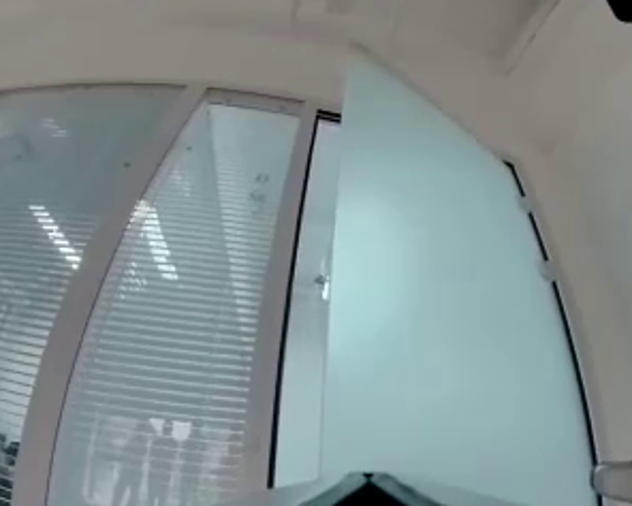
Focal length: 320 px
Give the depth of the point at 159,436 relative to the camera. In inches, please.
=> The point at 159,436 sits about 21.2 inches away.
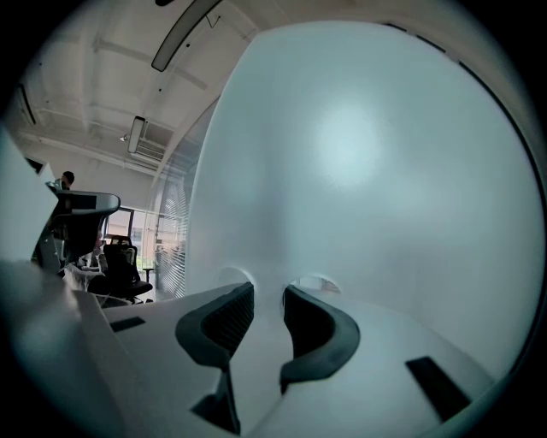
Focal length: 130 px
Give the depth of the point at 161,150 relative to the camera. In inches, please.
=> The point at 161,150 sits about 95.8 inches away.
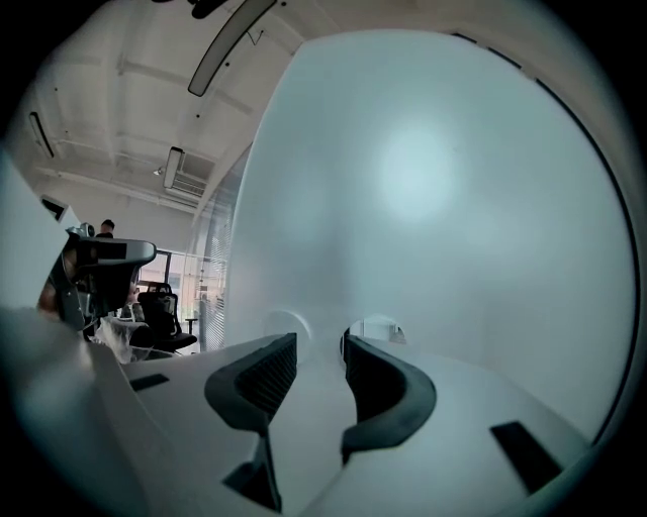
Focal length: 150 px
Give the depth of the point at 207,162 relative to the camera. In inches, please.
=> The point at 207,162 sits about 98.7 inches away.
